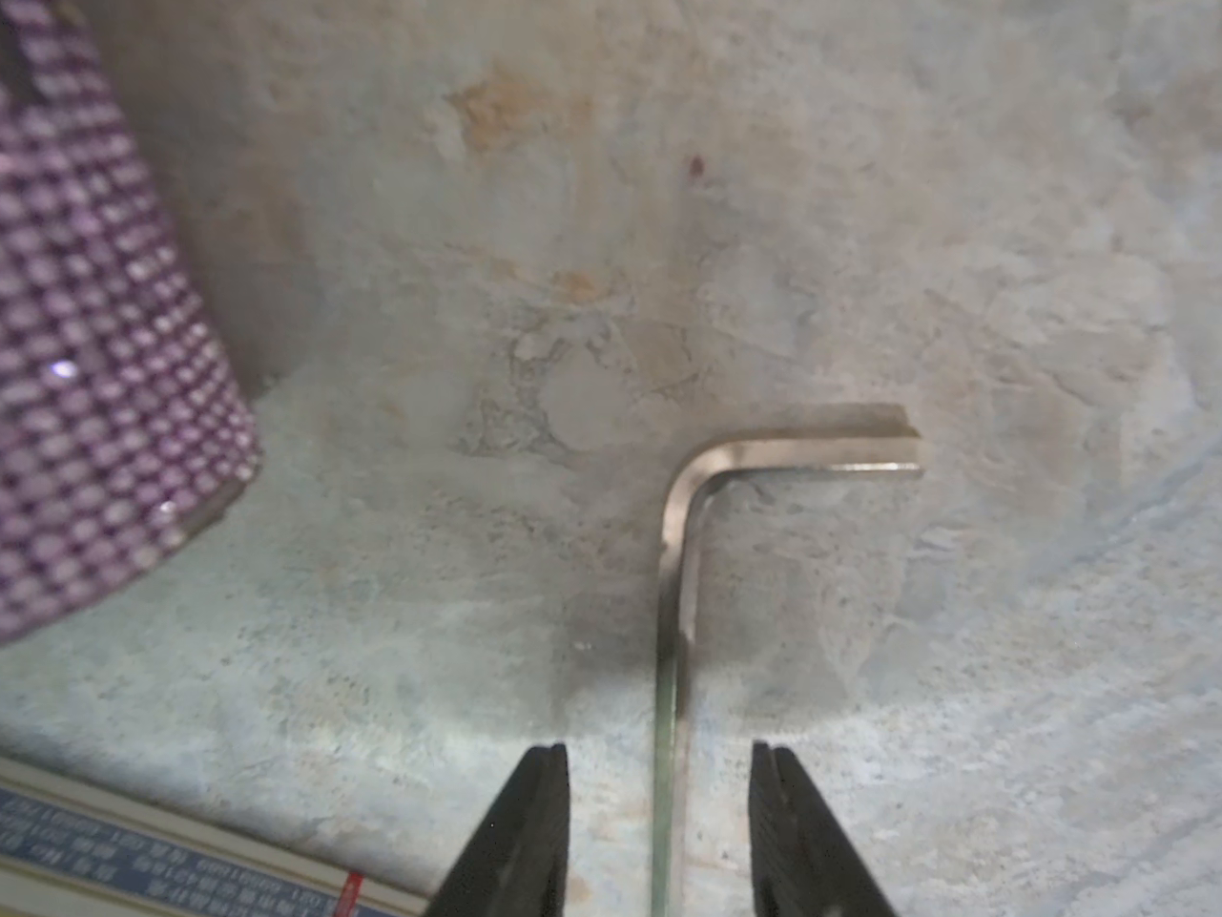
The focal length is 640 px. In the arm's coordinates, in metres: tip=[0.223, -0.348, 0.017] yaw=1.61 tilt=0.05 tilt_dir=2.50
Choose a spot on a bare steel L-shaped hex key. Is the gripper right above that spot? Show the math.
Bare steel L-shaped hex key: pixel (824, 451)
Spot straight below the gripper: (669, 726)
Offset right in the image ≈ 0.020 m
Offset up in the image ≈ 0.045 m
Image right, in the arm's axes = (cos(yaw), sin(yaw)) = (cos(1.61), sin(1.61)) = (-0.039, 0.999)
Image up, in the arm's axes = (-sin(yaw), cos(yaw)) = (-0.999, -0.039)
Move = offset right × image right + offset up × image up = 0.020 × (-0.039, 0.999) + 0.045 × (-0.999, -0.039) = (-0.046, 0.018) m
Goal = tip + move = (0.223, -0.348) + (-0.046, 0.018) = (0.177, -0.330) m
Distance to move = √((-0.046)² + 0.018²) = 0.049 m
Lined up (within 0.02 m)? 0.049 ≥ 0.02, so no
